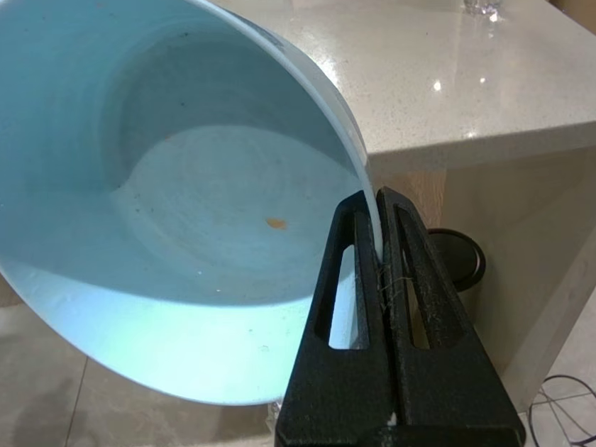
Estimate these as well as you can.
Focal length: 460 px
Between the spot at column 483, row 59 and the spot at column 256, row 289, the nearer to the camera turns out to be the spot at column 256, row 289.
Between the spot at column 484, row 256 and the spot at column 575, row 131, the nearer to the camera turns out to be the spot at column 575, row 131.
Between the spot at column 428, row 184 and the spot at column 572, row 346, the nearer to the camera turns out to be the spot at column 572, row 346.
The spot at column 576, row 291 lies at roughly 0.742 metres from the camera.
The 3D distance between the spot at column 572, row 346 and the spot at column 256, row 289 comes to 1.285 metres.
